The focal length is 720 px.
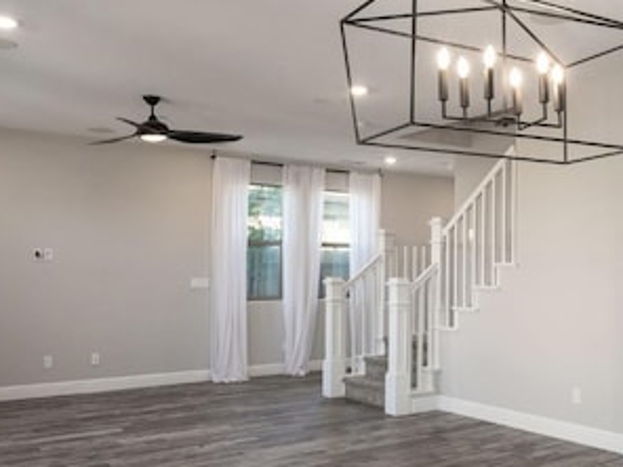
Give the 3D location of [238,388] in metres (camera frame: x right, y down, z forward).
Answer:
(-0.83, 1.83, 8.68)

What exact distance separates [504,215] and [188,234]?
14.5ft

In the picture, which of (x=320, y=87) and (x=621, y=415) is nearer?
(x=621, y=415)

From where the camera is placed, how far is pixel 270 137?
8.38 meters

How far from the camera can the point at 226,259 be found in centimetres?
927

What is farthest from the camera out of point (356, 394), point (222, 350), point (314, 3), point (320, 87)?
point (222, 350)

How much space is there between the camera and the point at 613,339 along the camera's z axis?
5.27 m

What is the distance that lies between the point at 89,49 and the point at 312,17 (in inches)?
68.8

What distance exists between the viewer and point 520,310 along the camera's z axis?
613 cm

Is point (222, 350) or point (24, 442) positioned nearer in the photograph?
point (24, 442)

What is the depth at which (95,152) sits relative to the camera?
346 inches

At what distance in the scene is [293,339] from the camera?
9.66 m

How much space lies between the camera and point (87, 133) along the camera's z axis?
8.54 meters

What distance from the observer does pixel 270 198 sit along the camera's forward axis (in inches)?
389

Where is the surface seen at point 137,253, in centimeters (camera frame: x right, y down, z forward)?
(-202, 25, 897)

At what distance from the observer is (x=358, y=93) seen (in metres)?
6.32

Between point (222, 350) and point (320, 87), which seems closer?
point (320, 87)

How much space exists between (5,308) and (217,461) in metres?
3.93

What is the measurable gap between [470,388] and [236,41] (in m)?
3.77

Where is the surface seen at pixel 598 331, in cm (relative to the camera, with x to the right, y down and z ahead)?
(225, 77, 540)

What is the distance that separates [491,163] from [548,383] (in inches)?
114

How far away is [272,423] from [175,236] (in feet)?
10.9

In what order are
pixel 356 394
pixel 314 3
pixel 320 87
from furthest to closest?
pixel 356 394
pixel 320 87
pixel 314 3
